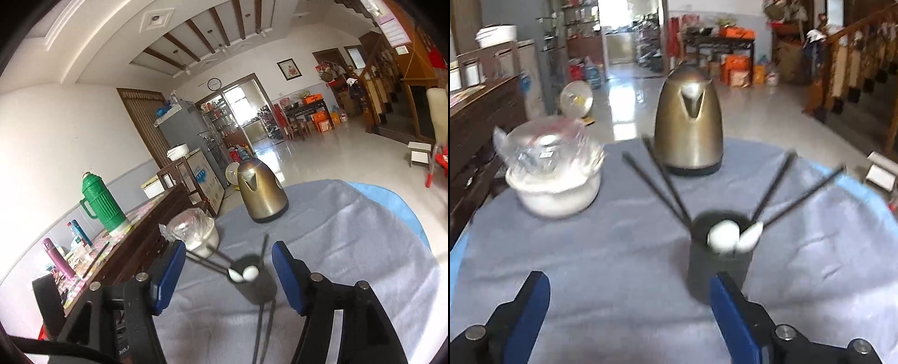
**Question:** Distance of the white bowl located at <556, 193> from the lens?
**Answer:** In this image, the depth of the white bowl located at <556, 193> is roughly 0.43 metres.

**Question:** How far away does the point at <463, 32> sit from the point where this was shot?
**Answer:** In this image, the depth of the point at <463, 32> is roughly 1.73 metres.

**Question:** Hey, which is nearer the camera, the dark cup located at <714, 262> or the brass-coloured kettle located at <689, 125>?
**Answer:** Of the dark cup located at <714, 262> and the brass-coloured kettle located at <689, 125>, the lower depth value goes to the dark cup.

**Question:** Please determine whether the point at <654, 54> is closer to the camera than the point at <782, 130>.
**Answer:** no

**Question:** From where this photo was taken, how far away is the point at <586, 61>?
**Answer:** The image puts the point at <586, 61> at a depth of 3.76 metres.

